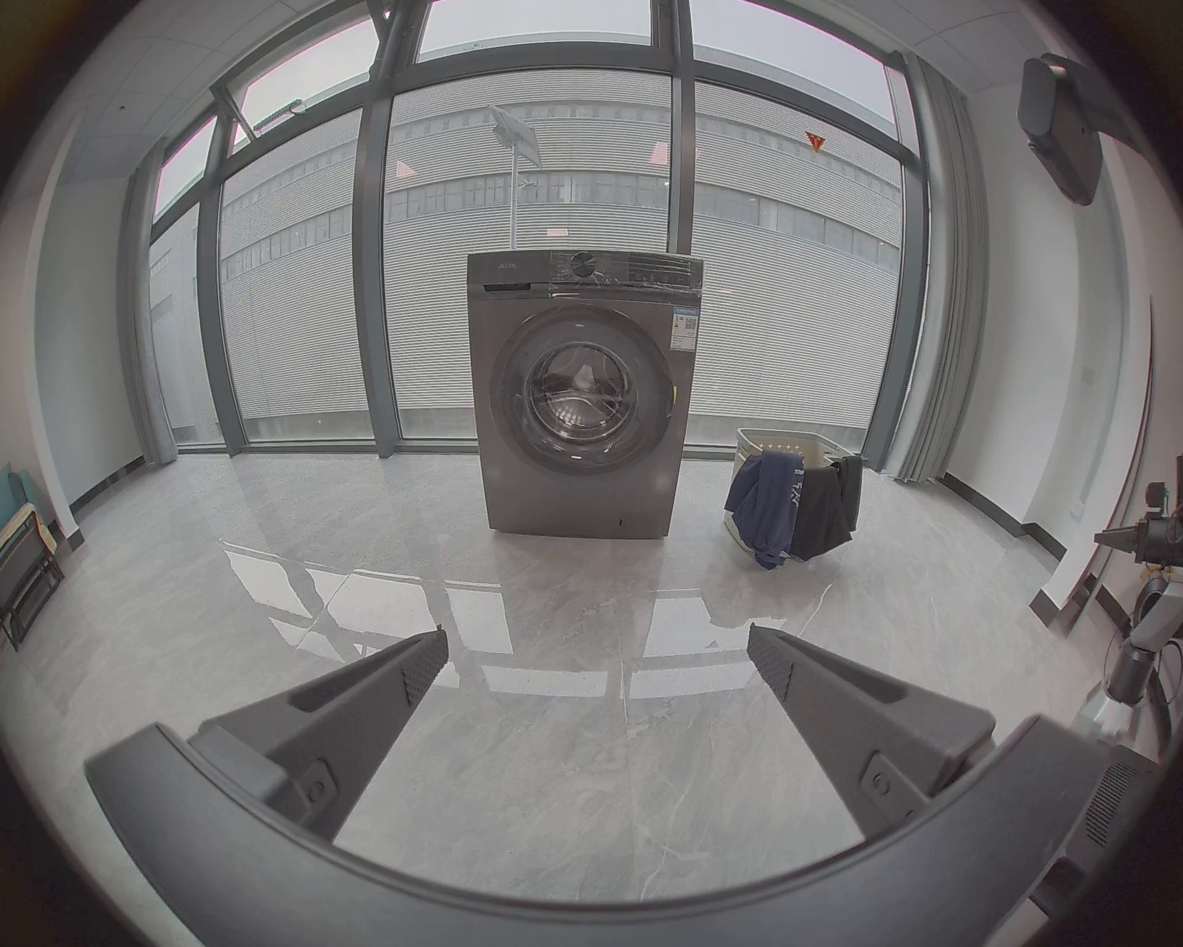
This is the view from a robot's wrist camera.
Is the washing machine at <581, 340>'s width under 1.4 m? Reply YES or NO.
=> YES
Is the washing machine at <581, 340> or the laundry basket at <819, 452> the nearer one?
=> The washing machine, I think.
